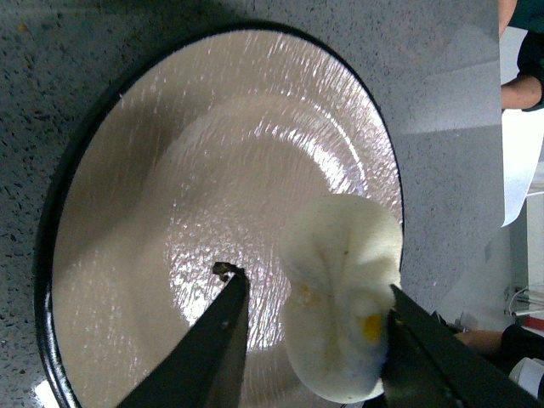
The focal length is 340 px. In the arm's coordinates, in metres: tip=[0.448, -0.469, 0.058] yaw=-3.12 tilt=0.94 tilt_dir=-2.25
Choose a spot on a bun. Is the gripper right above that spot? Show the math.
Bun: at (339, 298)
Going straight down, the gripper lands at: (301, 280)
Offset right in the picture ≈ -0.003 m
Offset up in the picture ≈ -0.004 m
Picture right, in the arm's axes = (cos(yaw), sin(yaw)) = (cos(-3.12), sin(-3.12)) = (-1.000, -0.022)
Picture up, in the arm's axes = (-sin(yaw), cos(yaw)) = (0.022, -1.000)
Move = offset right · picture right + offset up · picture up = -0.003 · (-1.000, -0.022) + (-0.004) · (0.022, -1.000) = (0.003, 0.004) m
New position = tip + move = (0.448, -0.469) + (0.003, 0.004) = (0.451, -0.465) m
Length of the move = √(0.003² + 0.004²) = 0.005 m
Lined up (within 0.02 m)? 0.005 < 0.02, so yes
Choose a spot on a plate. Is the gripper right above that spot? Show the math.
Plate: at (170, 212)
Going straight down, the gripper lands at: (301, 280)
Offset right in the picture ≈ -0.010 m
Offset up in the picture ≈ 0.025 m
Picture right, in the arm's axes = (cos(yaw), sin(yaw)) = (cos(-3.12), sin(-3.12)) = (-1.000, -0.022)
Picture up, in the arm's axes = (-sin(yaw), cos(yaw)) = (0.022, -1.000)
Move = offset right · picture right + offset up · picture up = -0.010 · (-1.000, -0.022) + 0.025 · (0.022, -1.000) = (0.011, -0.025) m
New position = tip + move = (0.448, -0.469) + (0.011, -0.025) = (0.459, -0.494) m
Length of the move = √(0.011² + (-0.025)²) = 0.027 m
Lined up (within 0.02 m)? 0.027 ≥ 0.02, so no
